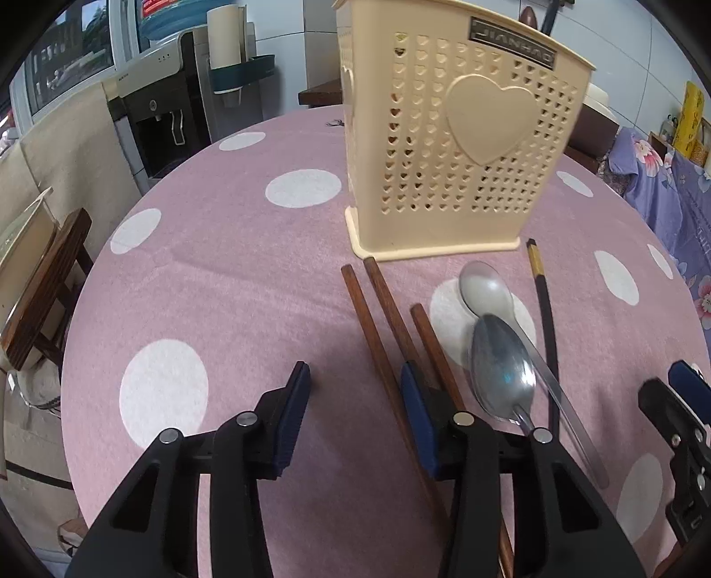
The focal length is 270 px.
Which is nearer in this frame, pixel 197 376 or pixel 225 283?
pixel 197 376

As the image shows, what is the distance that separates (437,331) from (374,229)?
0.226 ft

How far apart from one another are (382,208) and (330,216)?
2.67 inches

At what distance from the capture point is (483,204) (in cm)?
14.8

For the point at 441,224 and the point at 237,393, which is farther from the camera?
the point at 441,224

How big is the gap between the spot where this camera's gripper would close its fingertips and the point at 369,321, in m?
0.026

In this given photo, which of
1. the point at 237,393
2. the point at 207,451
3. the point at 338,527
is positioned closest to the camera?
the point at 207,451

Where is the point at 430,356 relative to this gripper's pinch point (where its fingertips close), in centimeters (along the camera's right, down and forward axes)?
(3.8, -0.5, 0.3)

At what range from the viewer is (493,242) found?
7.05 inches

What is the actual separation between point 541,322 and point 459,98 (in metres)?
0.139

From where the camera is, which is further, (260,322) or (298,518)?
(260,322)

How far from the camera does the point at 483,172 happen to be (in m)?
0.128

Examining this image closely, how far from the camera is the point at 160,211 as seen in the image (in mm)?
222

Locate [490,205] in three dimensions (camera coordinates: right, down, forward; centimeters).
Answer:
(8.4, -5.8, 14.8)

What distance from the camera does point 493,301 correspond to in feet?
0.496

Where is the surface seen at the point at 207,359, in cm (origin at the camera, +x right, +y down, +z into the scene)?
(-8.2, 3.3, 13.2)

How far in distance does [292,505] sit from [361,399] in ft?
0.199

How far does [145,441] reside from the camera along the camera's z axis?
9.9 centimetres

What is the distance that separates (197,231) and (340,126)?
0.264m

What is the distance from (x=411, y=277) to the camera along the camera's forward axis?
0.542ft

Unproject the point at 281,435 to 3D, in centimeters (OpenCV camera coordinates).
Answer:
(-2.1, 3.9, 7.0)

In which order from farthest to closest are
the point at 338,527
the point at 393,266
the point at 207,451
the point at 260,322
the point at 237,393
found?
the point at 393,266 > the point at 260,322 > the point at 237,393 > the point at 338,527 > the point at 207,451

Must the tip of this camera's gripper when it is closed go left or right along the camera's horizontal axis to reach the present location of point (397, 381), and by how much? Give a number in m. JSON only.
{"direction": "right", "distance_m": 0.020}

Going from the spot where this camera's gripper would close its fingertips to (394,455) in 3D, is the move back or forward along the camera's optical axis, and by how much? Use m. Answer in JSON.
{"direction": "back", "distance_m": 0.025}

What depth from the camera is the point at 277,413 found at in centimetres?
7.8

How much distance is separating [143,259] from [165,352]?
4.16 inches

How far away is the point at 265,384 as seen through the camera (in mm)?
125
